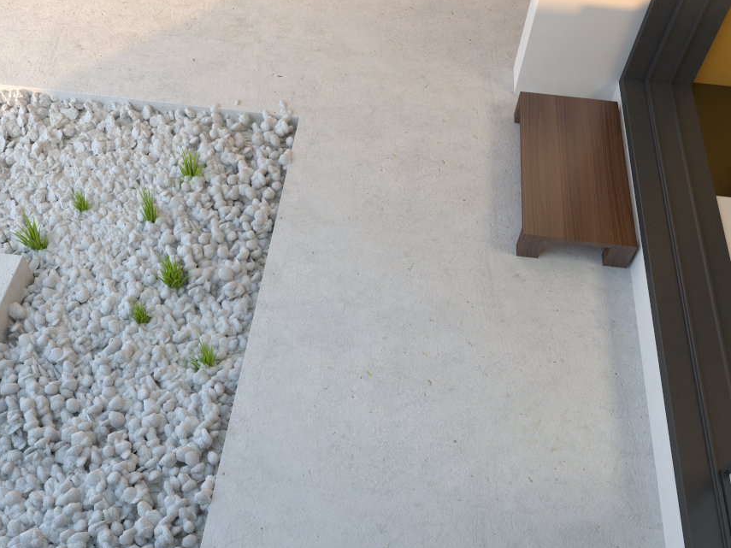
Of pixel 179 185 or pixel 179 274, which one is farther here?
pixel 179 185

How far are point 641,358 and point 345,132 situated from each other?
4.21 feet

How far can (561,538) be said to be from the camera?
6.03 feet

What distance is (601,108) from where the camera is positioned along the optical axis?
9.11 feet

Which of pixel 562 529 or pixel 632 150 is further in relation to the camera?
pixel 632 150

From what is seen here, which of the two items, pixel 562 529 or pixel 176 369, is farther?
pixel 176 369

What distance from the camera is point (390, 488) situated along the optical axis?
6.22ft

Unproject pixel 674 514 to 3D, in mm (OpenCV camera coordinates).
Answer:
(760, 590, 1823)

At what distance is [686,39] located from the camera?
2.68 m

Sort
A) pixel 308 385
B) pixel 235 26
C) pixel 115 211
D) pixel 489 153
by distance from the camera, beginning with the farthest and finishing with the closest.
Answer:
pixel 235 26
pixel 489 153
pixel 115 211
pixel 308 385

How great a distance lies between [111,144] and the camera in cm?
268

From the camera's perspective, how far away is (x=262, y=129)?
110 inches

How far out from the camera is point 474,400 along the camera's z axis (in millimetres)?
2082

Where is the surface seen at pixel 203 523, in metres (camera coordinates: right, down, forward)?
(-0.41, 0.63, 1.85)

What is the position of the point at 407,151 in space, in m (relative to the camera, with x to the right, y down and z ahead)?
(0.15, -0.43, 2.72)

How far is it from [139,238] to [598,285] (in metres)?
1.45

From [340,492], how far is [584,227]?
114 cm

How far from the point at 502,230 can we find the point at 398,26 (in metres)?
1.16

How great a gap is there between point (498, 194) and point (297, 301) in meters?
0.82

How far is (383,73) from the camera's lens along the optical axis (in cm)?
300

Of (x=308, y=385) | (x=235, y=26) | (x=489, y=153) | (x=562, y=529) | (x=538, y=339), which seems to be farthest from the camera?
(x=235, y=26)

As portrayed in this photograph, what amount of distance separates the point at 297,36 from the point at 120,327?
151 centimetres

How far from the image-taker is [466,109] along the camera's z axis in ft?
9.49
